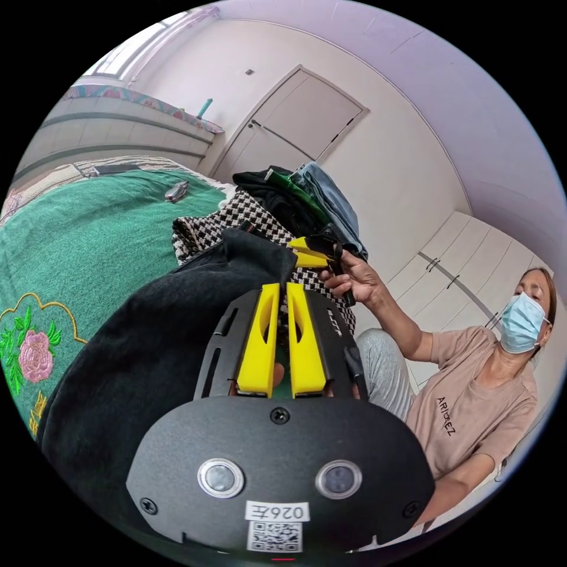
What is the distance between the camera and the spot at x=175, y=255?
0.252 m
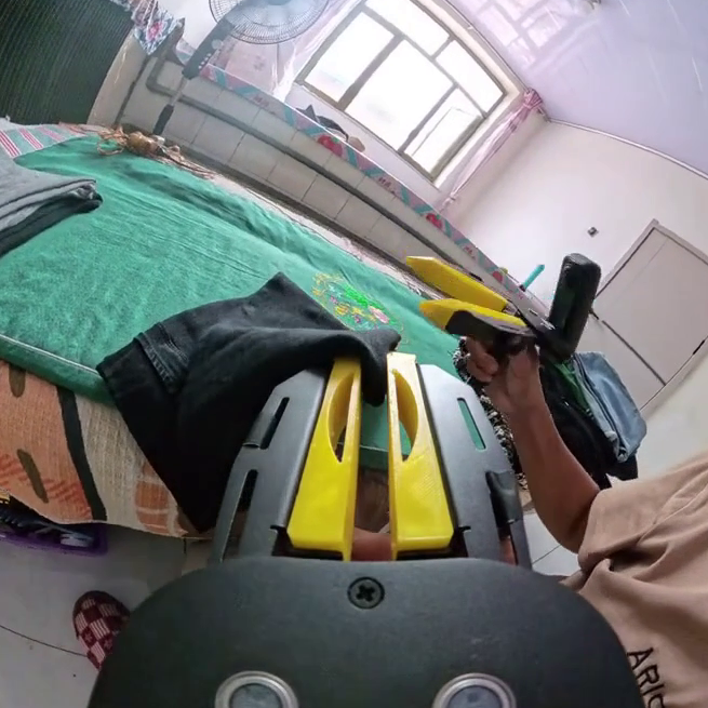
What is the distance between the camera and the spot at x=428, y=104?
3.056 m
